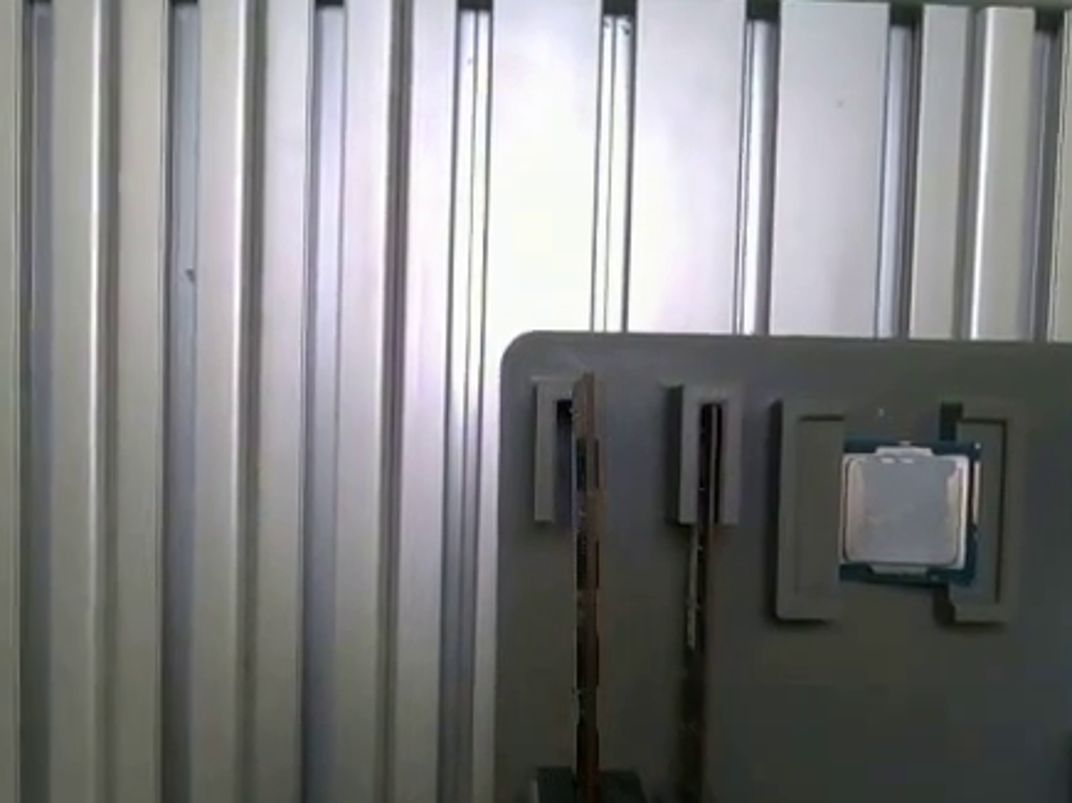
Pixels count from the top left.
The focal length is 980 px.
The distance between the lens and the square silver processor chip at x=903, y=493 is 25.1cm.
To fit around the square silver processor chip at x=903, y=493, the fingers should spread 3.2cm.
